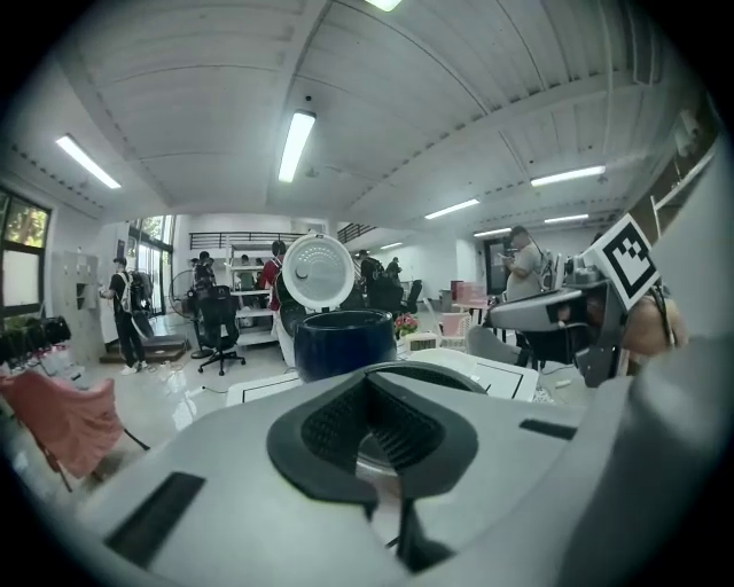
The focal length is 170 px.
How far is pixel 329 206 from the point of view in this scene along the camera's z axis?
3.70 m

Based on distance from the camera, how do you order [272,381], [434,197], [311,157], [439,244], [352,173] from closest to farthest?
[272,381]
[311,157]
[352,173]
[434,197]
[439,244]

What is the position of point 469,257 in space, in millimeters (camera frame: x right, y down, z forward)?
(3367, -1059, 5040)

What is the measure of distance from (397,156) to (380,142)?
0.39 meters

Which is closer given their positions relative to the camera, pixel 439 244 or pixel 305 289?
pixel 305 289

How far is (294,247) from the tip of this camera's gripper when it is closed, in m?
0.52

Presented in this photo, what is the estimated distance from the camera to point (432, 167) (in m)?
2.36

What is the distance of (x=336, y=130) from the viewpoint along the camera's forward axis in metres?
1.56

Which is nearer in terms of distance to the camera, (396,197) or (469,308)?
(469,308)

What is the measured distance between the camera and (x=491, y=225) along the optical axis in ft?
15.23

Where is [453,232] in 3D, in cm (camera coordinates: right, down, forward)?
(274.4, -180.6, 488.8)

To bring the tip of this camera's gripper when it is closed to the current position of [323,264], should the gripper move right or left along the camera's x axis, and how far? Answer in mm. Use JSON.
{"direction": "left", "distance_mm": 156}

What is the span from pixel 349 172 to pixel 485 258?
516.8 centimetres

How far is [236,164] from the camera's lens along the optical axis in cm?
173.4

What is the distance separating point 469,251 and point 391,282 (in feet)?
13.75

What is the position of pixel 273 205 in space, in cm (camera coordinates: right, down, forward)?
(-191.7, -176.9, 316.4)

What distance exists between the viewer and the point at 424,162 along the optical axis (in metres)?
2.21

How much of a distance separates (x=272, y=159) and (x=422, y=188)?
2.69 m

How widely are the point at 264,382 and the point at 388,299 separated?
1962 mm

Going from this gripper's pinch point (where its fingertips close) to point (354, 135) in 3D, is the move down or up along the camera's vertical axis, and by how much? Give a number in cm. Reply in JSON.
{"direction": "up", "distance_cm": 193.6}

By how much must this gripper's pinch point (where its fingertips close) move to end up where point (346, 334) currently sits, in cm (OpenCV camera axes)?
(-4.7, 4.1, 25.1)

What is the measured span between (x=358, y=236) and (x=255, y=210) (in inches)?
131.18

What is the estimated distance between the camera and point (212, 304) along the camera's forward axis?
1704mm

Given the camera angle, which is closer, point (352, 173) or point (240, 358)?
point (240, 358)

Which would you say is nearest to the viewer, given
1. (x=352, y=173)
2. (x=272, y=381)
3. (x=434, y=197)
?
(x=272, y=381)

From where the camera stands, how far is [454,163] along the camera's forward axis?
217.5 centimetres

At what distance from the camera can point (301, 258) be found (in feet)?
1.81
